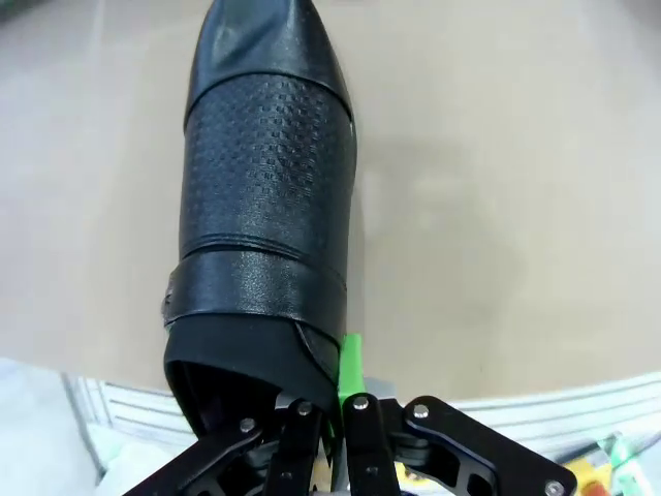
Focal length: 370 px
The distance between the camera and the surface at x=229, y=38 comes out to 13.4 cm.
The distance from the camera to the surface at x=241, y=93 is 12.9 cm.
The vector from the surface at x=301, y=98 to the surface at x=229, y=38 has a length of 4.5 cm.
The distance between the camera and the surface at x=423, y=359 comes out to 25.9 cm.
